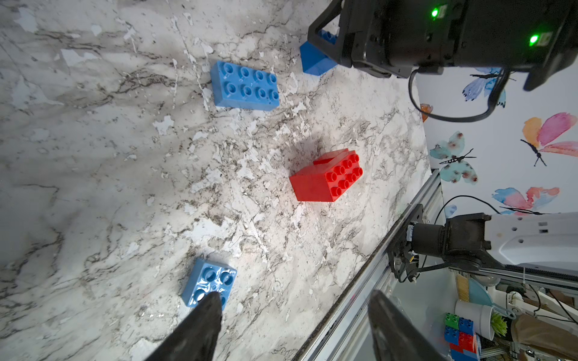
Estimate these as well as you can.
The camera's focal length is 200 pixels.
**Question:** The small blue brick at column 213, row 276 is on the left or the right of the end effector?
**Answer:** left

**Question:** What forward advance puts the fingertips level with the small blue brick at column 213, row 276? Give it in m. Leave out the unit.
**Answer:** 0.056

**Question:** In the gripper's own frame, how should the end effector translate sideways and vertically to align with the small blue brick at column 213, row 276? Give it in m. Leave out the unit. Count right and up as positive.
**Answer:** [-0.064, -0.053]

